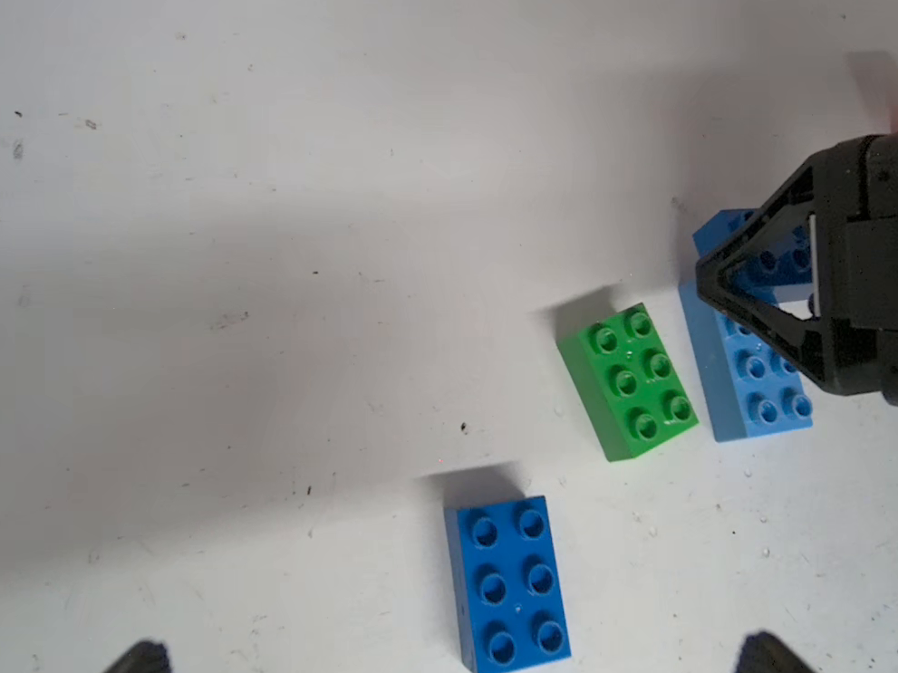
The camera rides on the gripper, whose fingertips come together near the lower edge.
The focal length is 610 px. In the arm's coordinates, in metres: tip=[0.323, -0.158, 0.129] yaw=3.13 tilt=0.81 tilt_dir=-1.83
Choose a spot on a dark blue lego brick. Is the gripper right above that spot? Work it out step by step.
Dark blue lego brick: pixel (501, 539)
Where the gripper would land: (358, 592)
Offset right in the picture: about 0.044 m
Offset up in the picture: about 0.016 m
Picture right, in the arm's axes = (cos(yaw), sin(yaw)) = (cos(3.13), sin(3.13)) = (-1.000, 0.012)
Picture up, in the arm's axes = (-sin(yaw), cos(yaw)) = (-0.012, -1.000)
Move = offset right * picture right + offset up * picture up = 0.044 * (-1.000, 0.012) + 0.016 * (-0.012, -1.000) = (-0.044, -0.015) m
Target = tip + move = (0.323, -0.158) + (-0.044, -0.015) = (0.279, -0.173) m
Length of the move = sqrt((-0.044)^2 + (-0.015)^2) = 0.046 m
Lined up (within 0.02 m)? 0.046 >= 0.02, so no
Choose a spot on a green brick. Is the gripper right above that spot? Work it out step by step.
Green brick: pixel (616, 358)
Where the gripper would land: (358, 592)
Offset right in the picture: about 0.090 m
Offset up in the picture: about 0.075 m
Picture right, in the arm's axes = (cos(yaw), sin(yaw)) = (cos(3.13), sin(3.13)) = (-1.000, 0.012)
Picture up, in the arm's axes = (-sin(yaw), cos(yaw)) = (-0.012, -1.000)
Move = offset right * picture right + offset up * picture up = 0.090 * (-1.000, 0.012) + 0.075 * (-0.012, -1.000) = (-0.091, -0.074) m
Target = tip + move = (0.323, -0.158) + (-0.091, -0.074) = (0.232, -0.232) m
Length of the move = sqrt((-0.091)^2 + (-0.074)^2) = 0.117 m
Lined up (within 0.02 m)? 0.117 >= 0.02, so no
